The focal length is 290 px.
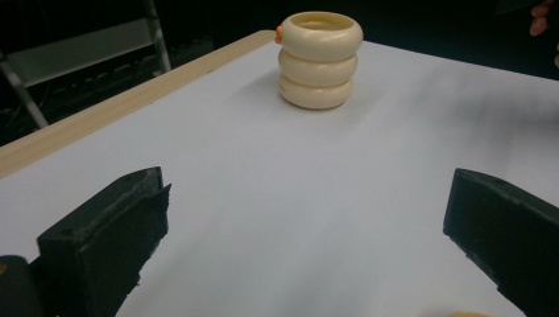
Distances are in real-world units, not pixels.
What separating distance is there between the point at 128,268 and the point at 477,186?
87mm

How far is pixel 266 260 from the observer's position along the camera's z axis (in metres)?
0.219

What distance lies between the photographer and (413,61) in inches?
19.45

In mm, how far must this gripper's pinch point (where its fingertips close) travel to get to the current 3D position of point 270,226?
139

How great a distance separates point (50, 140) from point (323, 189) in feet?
1.118

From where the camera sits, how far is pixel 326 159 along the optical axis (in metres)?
0.306

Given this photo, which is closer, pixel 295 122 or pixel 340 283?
pixel 340 283

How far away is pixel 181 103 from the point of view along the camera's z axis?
38.4 cm

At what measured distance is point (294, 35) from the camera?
324mm

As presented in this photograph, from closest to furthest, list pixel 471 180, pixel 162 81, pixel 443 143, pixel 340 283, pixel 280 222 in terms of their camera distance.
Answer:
1. pixel 471 180
2. pixel 340 283
3. pixel 280 222
4. pixel 443 143
5. pixel 162 81

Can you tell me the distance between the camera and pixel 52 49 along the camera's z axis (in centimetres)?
132.9

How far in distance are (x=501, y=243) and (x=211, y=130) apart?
312 millimetres

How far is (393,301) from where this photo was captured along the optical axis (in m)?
0.198

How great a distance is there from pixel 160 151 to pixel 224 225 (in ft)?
0.415

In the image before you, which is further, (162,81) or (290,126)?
(162,81)

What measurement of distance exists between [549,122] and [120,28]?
5.871ft

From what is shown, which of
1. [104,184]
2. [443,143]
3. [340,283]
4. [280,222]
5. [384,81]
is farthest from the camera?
[384,81]

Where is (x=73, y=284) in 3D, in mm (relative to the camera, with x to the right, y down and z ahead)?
(-40, 24, 55)

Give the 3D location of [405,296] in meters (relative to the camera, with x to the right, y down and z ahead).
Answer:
(0.089, 0.097, 0.201)

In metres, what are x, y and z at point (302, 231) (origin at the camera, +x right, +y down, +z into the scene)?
(0.019, 0.061, 0.239)

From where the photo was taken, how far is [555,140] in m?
0.335

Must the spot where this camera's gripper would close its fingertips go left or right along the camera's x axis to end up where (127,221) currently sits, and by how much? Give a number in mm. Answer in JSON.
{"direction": "left", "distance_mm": 46}

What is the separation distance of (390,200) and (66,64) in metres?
1.692

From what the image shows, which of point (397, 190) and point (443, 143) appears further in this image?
point (443, 143)

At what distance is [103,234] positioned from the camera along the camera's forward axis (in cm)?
6.0

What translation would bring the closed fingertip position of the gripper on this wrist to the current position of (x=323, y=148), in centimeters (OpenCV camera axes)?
(3.9, -1.9, 20.6)

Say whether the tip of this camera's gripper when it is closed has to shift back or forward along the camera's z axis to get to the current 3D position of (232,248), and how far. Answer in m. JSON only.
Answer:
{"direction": "forward", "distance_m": 0.113}
